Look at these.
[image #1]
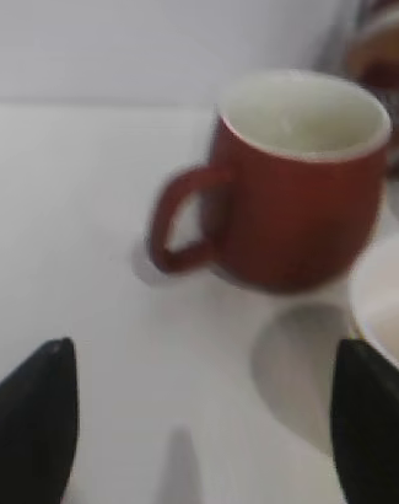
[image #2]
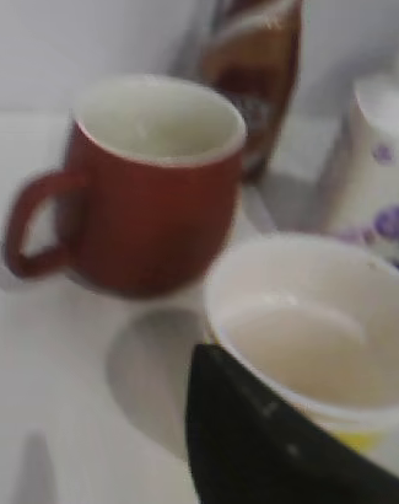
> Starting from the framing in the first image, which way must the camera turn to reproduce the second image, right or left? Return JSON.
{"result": "right"}
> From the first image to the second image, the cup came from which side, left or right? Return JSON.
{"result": "right"}
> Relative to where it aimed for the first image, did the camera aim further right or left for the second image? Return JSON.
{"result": "right"}
